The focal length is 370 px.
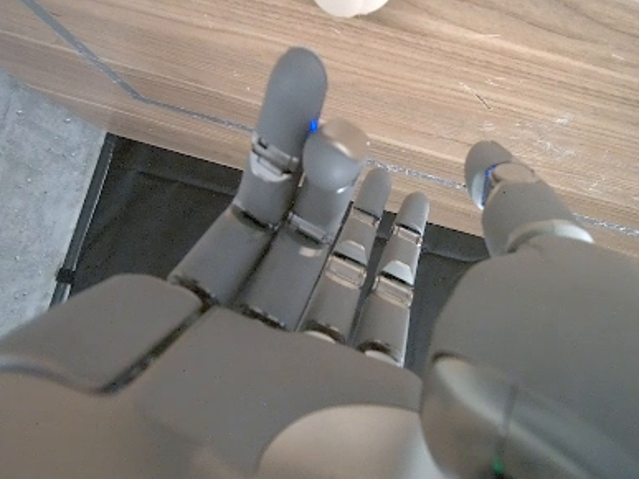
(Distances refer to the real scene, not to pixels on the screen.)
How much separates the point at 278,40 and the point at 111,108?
0.404 metres

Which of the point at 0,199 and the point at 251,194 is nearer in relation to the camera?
the point at 251,194

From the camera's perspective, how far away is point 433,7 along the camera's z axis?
0.191m

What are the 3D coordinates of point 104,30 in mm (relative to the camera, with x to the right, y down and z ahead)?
(-181, -164, 336)

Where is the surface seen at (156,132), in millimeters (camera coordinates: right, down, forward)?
(-262, -160, 632)

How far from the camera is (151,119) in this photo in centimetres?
56.3

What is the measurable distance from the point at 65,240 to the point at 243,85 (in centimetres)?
58.6

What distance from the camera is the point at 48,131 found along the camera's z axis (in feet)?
2.160

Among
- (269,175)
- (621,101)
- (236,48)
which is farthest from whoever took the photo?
(236,48)

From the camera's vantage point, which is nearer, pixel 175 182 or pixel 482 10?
pixel 482 10

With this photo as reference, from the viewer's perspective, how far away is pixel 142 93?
461 mm

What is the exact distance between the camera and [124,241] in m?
0.752

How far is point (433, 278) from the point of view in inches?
26.77

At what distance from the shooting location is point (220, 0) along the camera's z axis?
0.245m

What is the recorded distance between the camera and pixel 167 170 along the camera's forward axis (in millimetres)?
749

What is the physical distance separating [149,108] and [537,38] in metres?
0.471

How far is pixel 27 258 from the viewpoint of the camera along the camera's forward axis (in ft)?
2.238

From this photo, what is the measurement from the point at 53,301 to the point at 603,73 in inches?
35.24

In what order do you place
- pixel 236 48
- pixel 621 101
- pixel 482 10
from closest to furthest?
1. pixel 482 10
2. pixel 621 101
3. pixel 236 48

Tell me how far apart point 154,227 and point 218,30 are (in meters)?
0.539

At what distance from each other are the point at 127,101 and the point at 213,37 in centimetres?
28.0

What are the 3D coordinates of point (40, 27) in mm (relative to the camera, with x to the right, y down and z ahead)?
(-255, -181, 370)

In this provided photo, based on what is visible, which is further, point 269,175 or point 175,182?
point 175,182
